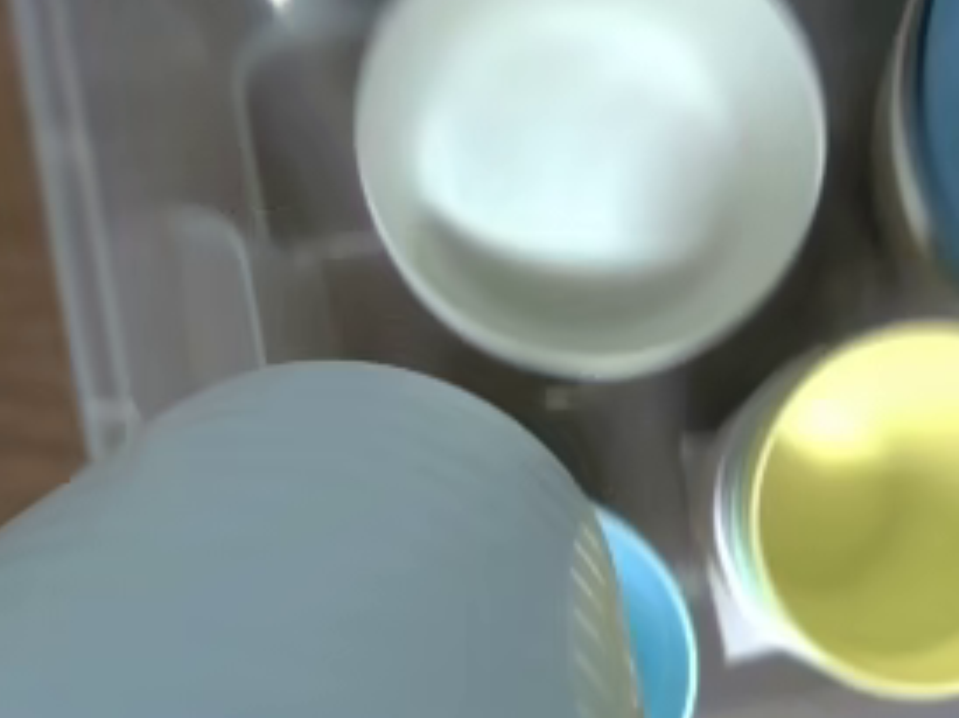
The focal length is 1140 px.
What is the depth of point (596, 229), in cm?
32.9
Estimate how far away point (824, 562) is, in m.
0.32
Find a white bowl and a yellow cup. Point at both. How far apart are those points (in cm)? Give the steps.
White bowl: at (586, 78), depth ≈ 31.4 cm
Yellow cup: at (922, 460), depth ≈ 30.9 cm
Offset across the image ≈ 14.0 cm
Depth offset = 31.4 - 30.9 = 0.5 cm
Total distance = sqrt(offset across the image^2 + depth offset^2) = sqrt(14.0^2 + 0.5^2) = 14.0 cm
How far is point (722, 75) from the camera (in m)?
0.31
